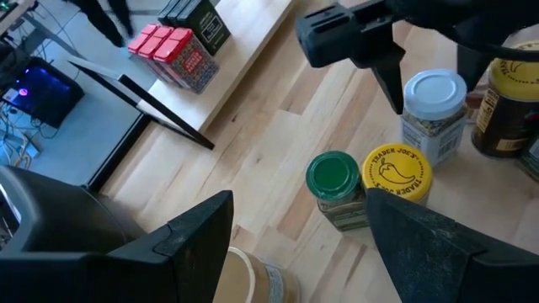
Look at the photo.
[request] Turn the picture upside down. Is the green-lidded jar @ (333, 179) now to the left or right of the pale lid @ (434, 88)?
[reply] Right.
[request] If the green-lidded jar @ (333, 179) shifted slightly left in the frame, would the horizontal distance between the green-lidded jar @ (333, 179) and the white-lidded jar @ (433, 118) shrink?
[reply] No.
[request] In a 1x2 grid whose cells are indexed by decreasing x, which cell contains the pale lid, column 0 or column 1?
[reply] Column 0.
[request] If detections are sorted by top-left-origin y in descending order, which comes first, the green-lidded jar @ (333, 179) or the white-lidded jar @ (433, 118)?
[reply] The green-lidded jar.
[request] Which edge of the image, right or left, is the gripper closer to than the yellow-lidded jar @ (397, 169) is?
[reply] Left.
